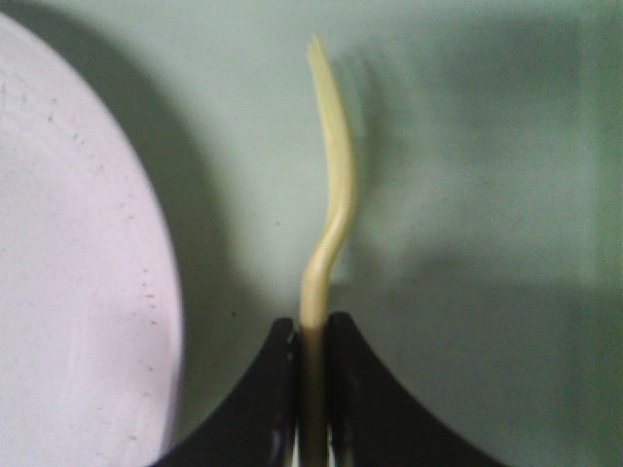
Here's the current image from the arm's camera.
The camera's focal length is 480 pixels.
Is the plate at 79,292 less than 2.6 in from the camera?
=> No.
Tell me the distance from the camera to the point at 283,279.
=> It's 5.4 in away.
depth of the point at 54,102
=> Somewhere near 5.5 in.
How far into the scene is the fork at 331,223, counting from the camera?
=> It's about 4.9 in away.
